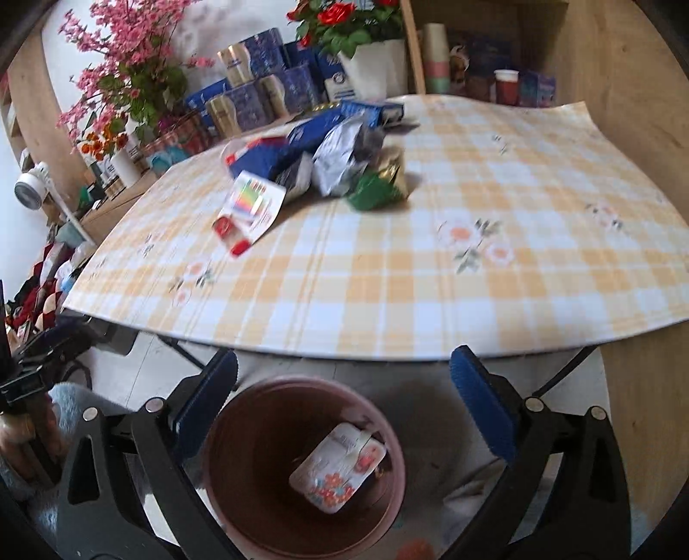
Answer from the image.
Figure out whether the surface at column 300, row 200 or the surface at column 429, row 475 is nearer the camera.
surface at column 300, row 200
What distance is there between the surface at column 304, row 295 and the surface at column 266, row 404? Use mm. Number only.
235
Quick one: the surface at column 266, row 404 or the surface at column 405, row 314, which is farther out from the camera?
surface at column 266, row 404
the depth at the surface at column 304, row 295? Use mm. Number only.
204
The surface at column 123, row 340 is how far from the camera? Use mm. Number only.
834
